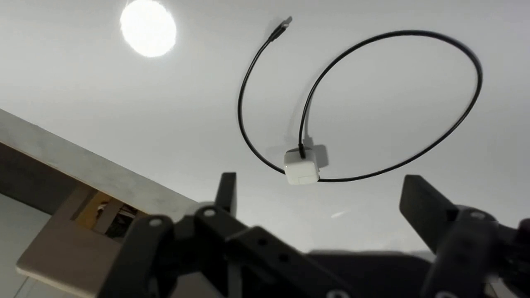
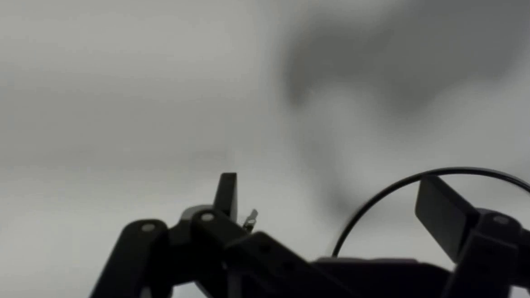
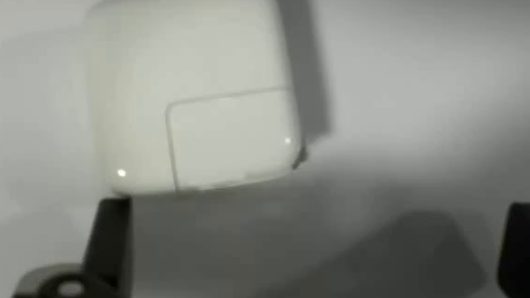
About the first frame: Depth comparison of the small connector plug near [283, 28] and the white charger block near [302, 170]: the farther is the white charger block.
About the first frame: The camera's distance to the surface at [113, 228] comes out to 24.3 inches.
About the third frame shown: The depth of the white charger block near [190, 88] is 5.8 inches.
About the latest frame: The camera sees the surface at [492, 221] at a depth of 7.1 inches.
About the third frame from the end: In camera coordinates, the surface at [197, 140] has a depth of 17.4 inches.
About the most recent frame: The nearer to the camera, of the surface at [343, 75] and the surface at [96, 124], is the surface at [96, 124].
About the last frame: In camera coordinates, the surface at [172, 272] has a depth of 6.7 inches.
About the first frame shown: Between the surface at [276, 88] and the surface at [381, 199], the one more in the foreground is the surface at [276, 88].
